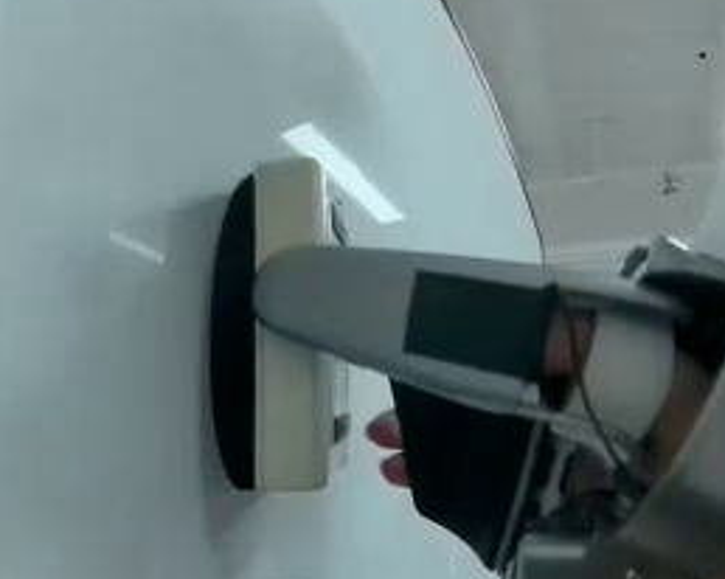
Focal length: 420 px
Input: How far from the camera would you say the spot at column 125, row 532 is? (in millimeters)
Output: 97 mm.
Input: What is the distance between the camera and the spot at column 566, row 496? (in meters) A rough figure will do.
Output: 0.14 m.
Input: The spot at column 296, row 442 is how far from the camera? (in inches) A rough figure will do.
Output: 5 in.
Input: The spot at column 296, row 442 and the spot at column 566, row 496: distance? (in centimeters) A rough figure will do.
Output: 10 cm.
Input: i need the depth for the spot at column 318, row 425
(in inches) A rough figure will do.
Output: 5 in.
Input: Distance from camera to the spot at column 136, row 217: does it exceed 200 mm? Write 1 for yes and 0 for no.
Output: 0
